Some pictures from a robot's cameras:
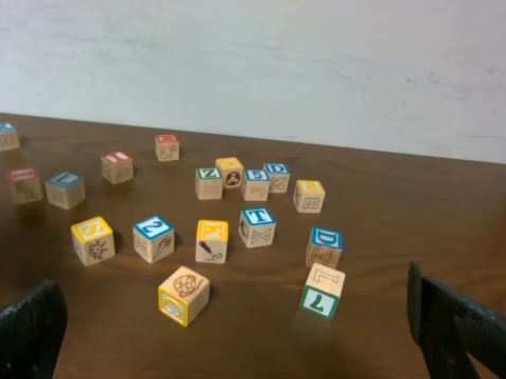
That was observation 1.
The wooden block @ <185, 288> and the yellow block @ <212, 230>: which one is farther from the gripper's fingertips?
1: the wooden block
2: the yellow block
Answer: 2
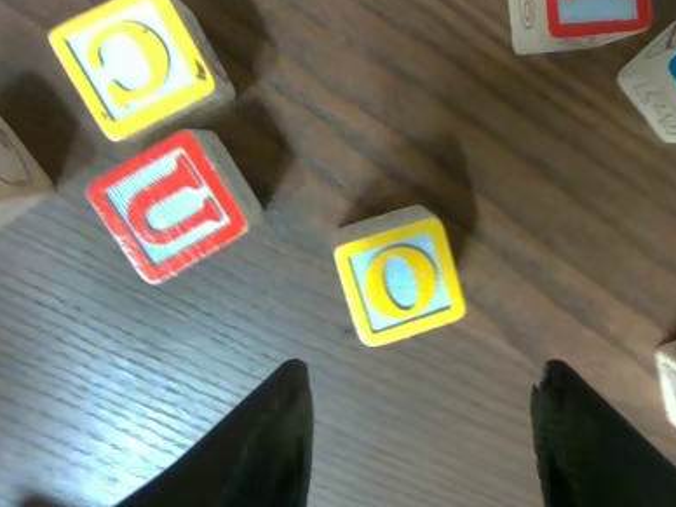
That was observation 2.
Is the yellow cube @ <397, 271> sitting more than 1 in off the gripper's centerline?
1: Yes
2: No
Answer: 2
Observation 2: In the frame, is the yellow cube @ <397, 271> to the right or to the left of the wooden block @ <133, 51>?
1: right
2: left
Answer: 1
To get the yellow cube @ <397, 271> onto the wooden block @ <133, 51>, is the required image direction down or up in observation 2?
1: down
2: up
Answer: 2
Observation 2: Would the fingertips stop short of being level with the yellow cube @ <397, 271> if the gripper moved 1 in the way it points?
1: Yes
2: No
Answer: 1
